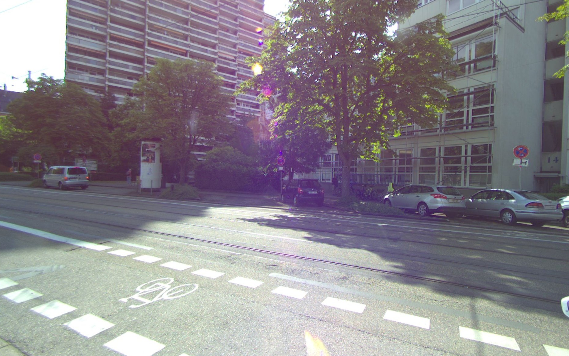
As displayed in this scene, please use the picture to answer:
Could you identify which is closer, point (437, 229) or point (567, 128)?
point (437, 229)

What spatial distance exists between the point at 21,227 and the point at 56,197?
9373 mm

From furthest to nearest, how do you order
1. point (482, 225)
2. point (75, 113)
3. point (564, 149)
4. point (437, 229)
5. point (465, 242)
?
1. point (75, 113)
2. point (564, 149)
3. point (482, 225)
4. point (437, 229)
5. point (465, 242)

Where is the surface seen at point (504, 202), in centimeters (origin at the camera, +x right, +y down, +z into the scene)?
(895, 94, 1216)

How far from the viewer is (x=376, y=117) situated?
17.3 meters

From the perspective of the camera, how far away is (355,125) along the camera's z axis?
1580 cm

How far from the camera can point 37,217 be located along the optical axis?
27.6 feet

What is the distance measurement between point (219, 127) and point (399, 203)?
51.6 ft

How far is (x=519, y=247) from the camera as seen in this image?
650cm

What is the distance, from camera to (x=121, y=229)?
7174mm

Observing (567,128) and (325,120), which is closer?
(325,120)

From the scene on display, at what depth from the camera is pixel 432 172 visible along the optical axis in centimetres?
2271

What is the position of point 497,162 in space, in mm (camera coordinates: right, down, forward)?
(13657, -930, 19144)

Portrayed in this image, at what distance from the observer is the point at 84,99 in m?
31.7

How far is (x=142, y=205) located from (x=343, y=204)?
9470 millimetres

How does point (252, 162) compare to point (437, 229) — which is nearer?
point (437, 229)

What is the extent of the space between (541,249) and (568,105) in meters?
22.3

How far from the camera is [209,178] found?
27.2 m

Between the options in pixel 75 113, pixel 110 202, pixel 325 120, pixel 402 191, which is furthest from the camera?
pixel 75 113

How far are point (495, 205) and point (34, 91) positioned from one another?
131ft

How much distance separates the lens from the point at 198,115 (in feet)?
67.0

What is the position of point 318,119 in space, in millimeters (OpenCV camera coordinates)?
(2221, -3704, 19692)

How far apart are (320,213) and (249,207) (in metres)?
3.40
